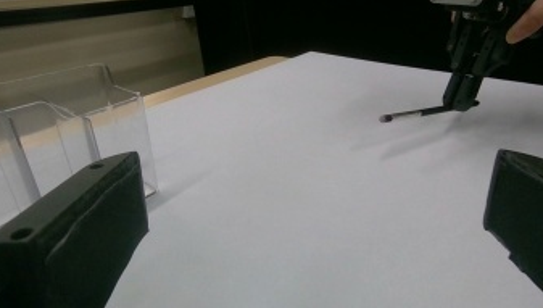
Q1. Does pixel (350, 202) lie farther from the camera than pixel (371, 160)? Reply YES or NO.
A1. NO

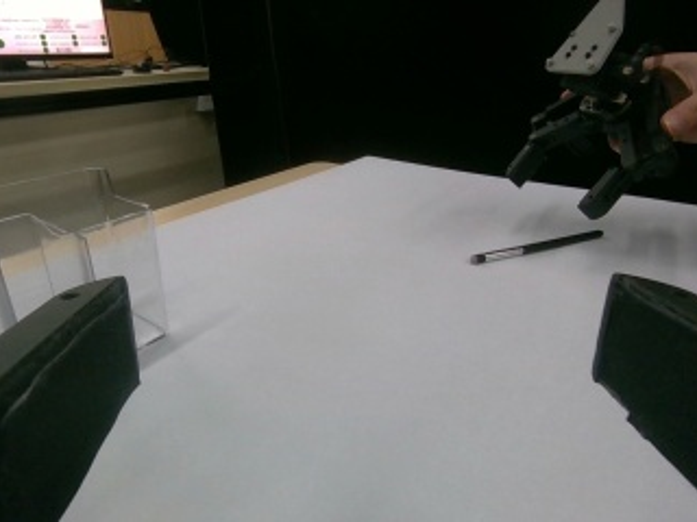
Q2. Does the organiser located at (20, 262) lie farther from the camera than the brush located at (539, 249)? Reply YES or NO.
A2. NO

